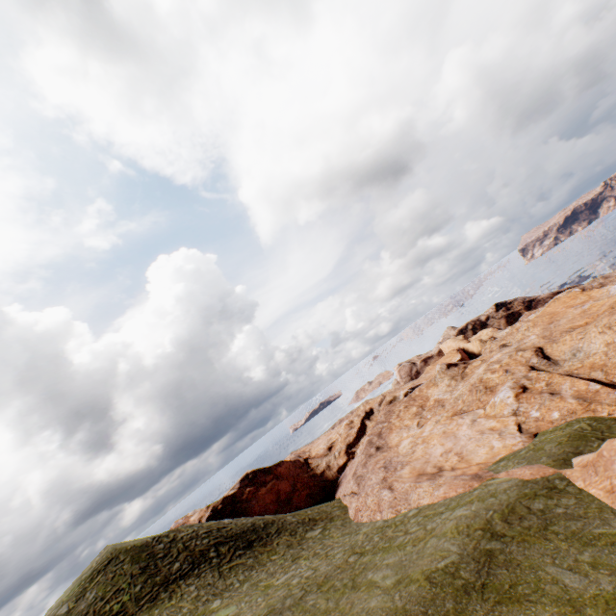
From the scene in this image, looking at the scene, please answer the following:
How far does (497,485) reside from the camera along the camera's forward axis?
16.6m

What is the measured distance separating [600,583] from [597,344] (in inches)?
958

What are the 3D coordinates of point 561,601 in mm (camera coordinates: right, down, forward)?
(7064, 8163, 8578)

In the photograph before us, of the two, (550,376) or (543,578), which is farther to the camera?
(550,376)

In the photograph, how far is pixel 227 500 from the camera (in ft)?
125

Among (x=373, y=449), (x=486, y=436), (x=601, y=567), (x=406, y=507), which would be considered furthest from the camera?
(x=373, y=449)

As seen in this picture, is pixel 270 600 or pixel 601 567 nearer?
pixel 601 567

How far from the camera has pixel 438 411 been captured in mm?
39531

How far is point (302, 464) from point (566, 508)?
4764cm

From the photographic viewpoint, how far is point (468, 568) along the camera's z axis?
11117mm

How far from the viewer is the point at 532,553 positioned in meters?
10.7

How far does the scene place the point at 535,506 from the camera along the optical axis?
1312 centimetres

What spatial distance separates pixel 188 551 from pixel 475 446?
977 inches

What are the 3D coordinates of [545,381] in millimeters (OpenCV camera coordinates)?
(19715, 6119, 25594)

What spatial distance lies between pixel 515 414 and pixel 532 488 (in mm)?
11797

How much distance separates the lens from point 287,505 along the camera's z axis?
136 ft

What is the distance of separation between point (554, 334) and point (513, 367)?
9246 millimetres

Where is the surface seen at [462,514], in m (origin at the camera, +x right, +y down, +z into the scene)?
(7.41, 9.90, 14.77)

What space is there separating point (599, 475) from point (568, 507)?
213 cm

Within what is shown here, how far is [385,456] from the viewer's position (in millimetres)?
33469

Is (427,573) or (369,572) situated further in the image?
(369,572)

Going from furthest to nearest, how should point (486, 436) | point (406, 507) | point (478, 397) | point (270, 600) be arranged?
point (478, 397) > point (486, 436) > point (406, 507) > point (270, 600)

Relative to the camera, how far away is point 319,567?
18.2 metres
